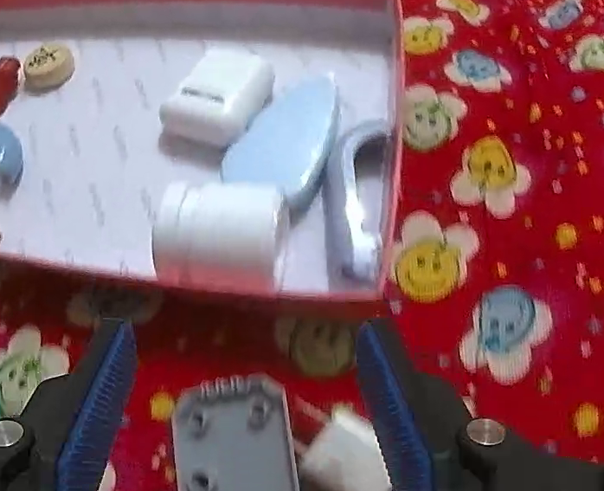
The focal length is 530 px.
> How much is the distance from the pale blue oval case located at column 284, row 140 to the white case located at column 219, row 97? Reply in plain English.
Straight-line distance, the pale blue oval case located at column 284, row 140 to the white case located at column 219, row 97: 3.6 cm.
> How much distance separates the camera from the white case located at column 219, row 97? Use a full sentence.
The z-distance from the camera to the white case located at column 219, row 97 is 22.9 cm.
> Does the pale blue oval case located at column 284, row 140 fall at a range of less than 30 cm from the camera?
yes
> Range to the small white plug located at column 349, row 461? Use a full sentence.
The estimated depth of the small white plug located at column 349, row 461 from the camera is 15.6 cm.
> Which is closest to the camera between pixel column 281, row 396 and pixel column 386, row 137? Use a full sentence.
Comparing pixel column 281, row 396 with pixel column 386, row 137, the nearer to the camera is pixel column 281, row 396.
> What distance is there between pixel column 152, row 57 and the small white plug located at column 349, row 461? Use a full sentence.
Between pixel column 152, row 57 and the small white plug located at column 349, row 461, the distance is 23.2 cm.
> What's the distance from my viewpoint to pixel column 292, row 103? Use a full sentence.
Relative to the camera, pixel column 292, row 103 sits at a depth of 23.4 cm.
> In the actual world, pixel column 477, row 124 is how far from pixel column 292, row 103? Use a full sentence.
The distance of pixel column 477, row 124 from pixel column 292, row 103 is about 9.2 cm.
